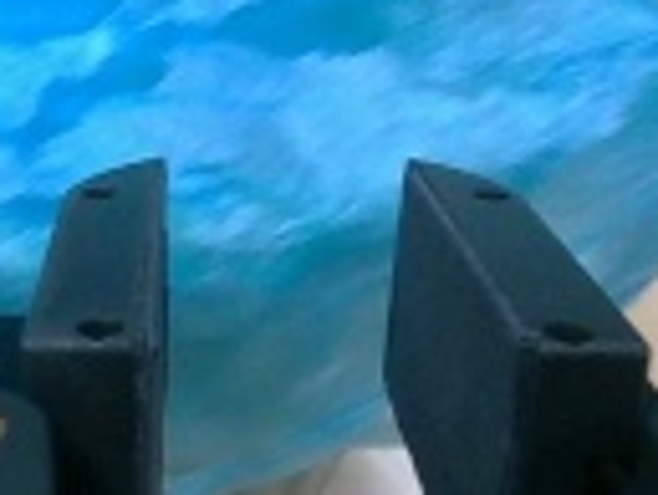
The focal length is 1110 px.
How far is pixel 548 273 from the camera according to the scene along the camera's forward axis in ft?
0.281

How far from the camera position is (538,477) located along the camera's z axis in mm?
78

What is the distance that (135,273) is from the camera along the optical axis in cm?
8.2

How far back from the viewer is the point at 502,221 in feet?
0.310

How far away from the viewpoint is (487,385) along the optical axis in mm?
81

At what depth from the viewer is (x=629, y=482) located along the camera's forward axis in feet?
0.249

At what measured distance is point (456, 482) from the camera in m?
0.088

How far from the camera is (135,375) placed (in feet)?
0.237

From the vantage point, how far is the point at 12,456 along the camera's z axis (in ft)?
0.214
